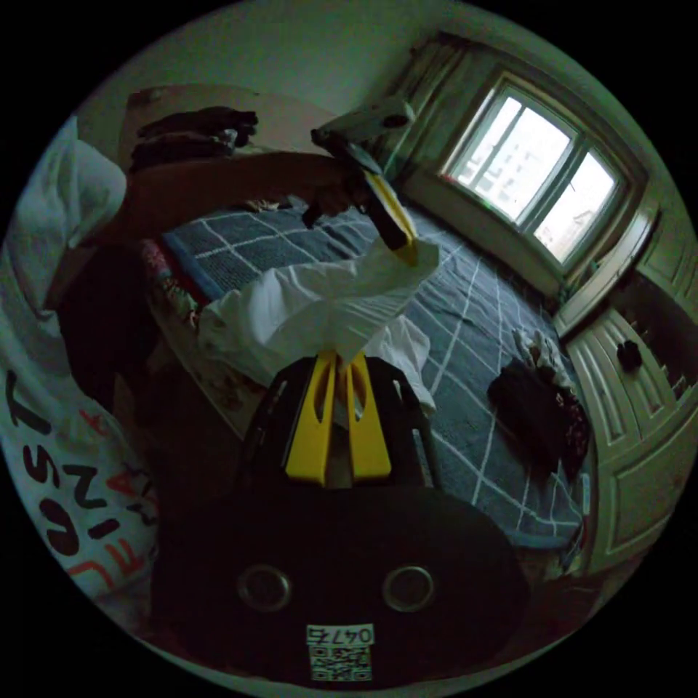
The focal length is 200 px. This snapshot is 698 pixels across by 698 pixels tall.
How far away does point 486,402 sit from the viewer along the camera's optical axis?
46.4 centimetres

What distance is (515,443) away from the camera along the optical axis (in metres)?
0.418

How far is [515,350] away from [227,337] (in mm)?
987

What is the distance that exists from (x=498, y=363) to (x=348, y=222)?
80.5 centimetres

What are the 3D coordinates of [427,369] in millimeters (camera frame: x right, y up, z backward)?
(176, -32, -450)

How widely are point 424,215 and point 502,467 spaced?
79.08 inches

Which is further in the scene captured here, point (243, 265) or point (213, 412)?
point (243, 265)

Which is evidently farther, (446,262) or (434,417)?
(446,262)

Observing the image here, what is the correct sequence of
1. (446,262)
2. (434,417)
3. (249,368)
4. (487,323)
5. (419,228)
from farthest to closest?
(419,228) > (446,262) > (487,323) > (434,417) > (249,368)

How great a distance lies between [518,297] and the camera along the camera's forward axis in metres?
1.285

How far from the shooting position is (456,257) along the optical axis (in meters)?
1.132

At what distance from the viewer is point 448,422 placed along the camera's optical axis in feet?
1.256

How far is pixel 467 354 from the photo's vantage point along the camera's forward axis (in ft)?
1.808

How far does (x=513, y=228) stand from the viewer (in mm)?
1331

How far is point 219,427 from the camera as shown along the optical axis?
0.273 metres

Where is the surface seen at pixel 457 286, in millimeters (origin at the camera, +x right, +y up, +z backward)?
(498, 321, -844)

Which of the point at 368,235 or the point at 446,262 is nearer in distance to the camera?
the point at 368,235

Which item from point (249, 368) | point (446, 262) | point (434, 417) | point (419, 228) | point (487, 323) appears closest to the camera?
point (249, 368)

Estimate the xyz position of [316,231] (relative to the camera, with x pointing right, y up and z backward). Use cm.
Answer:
(-11.6, 42.7, -62.8)

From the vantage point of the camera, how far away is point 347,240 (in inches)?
26.28

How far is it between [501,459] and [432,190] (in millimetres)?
2269

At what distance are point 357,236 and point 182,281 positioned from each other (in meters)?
0.622

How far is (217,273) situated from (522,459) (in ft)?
2.898
